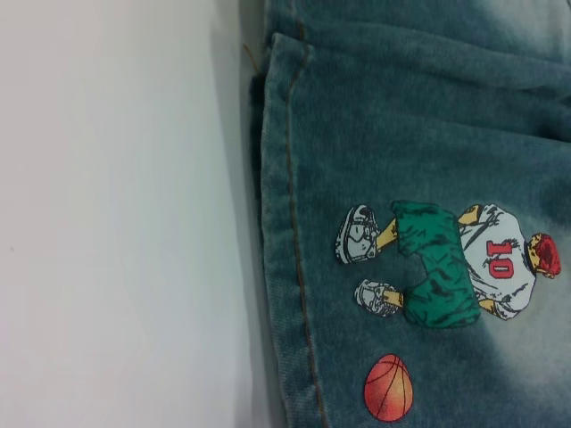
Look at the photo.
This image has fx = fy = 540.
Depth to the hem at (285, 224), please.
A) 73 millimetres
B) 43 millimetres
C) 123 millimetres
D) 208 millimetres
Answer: D
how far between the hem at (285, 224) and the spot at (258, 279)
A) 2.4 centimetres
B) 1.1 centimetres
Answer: A
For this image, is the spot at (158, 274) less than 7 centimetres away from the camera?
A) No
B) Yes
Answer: A
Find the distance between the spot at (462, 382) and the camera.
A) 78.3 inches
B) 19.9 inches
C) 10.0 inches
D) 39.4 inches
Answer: C
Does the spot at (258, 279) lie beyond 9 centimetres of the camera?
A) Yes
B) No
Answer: A
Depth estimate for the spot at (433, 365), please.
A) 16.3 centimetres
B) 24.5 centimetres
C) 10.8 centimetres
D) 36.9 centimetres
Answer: B
